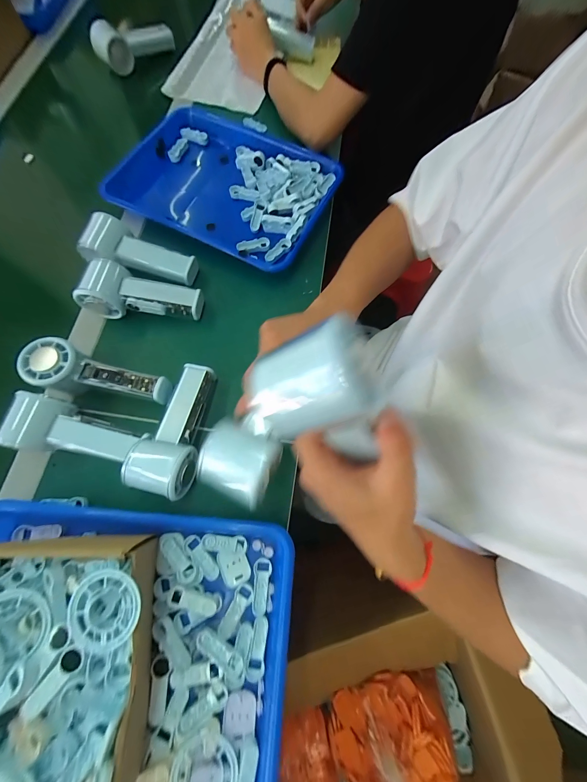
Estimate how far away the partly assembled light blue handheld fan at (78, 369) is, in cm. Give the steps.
Endpoints: (16, 361), (171, 384)
Real size ≈ 18.9 cm
Apparent size = √((171 − 16)² + (384 − 361)²) = 157 px
Focal length ≈ 270 px
Depth = focal length × real size ÷ apparent size = 270 × 18.9 ÷ 157 = 32.5 cm
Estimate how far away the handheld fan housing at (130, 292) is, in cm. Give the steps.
Endpoints: (80, 280), (200, 319)
Real size ≈ 17.1 cm
Apparent size = √((200 − 80)² + (319 − 280)²) = 126 px
Depth = focal length × real size ÷ apparent size = 270 × 17.1 ÷ 126 = 36.6 cm
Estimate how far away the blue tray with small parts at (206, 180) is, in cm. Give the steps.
Endpoints: (137, 145), (315, 224)
Real size ≈ 31.8 cm
Apparent size = √((315 − 137)² + (224 − 145)²) = 195 px
Depth = focal length × real size ÷ apparent size = 270 × 31.8 ÷ 195 = 44.0 cm
